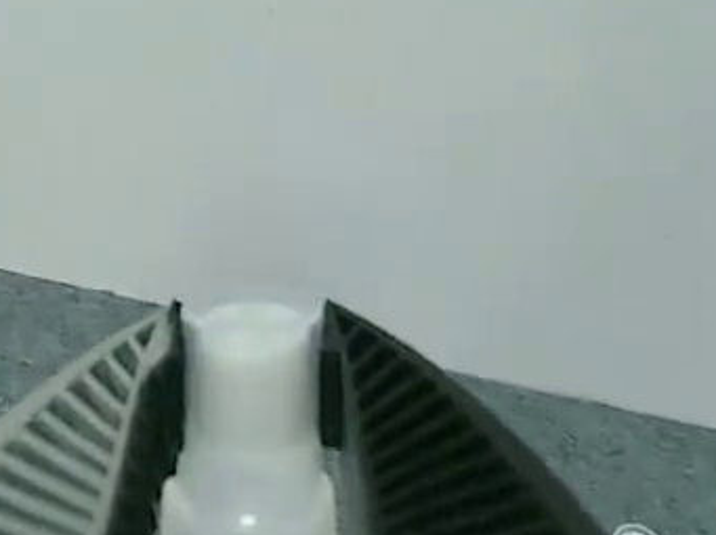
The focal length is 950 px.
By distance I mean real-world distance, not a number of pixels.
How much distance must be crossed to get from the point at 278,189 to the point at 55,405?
0.448 metres

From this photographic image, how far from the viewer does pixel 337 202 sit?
0.556m

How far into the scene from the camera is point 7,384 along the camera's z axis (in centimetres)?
48.6

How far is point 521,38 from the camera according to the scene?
50.6 centimetres

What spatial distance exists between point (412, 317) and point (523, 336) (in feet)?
0.251

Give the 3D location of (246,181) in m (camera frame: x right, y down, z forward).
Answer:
(-0.064, -0.050, 0.542)

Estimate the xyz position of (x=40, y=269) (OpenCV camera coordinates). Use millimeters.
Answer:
(-190, 1, 562)

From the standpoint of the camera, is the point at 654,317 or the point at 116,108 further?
the point at 654,317

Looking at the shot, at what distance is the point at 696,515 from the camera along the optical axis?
24.11 inches

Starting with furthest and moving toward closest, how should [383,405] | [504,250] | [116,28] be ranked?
[504,250] → [116,28] → [383,405]

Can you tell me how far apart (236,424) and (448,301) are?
0.482 metres

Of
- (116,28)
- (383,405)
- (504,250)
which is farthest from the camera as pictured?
(504,250)

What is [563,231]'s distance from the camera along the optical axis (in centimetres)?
58.6

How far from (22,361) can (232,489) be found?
1.303ft

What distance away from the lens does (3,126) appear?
0.507 m

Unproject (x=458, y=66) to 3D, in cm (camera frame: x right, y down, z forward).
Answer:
(5.5, -11.0, 51.1)

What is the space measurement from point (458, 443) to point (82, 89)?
1.447ft

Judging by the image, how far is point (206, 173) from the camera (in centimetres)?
53.6

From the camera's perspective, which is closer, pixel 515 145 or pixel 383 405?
pixel 383 405

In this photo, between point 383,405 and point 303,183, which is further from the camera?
point 303,183

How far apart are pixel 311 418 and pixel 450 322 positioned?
0.485 meters

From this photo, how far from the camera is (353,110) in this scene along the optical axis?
0.521 meters

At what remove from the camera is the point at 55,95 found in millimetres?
499
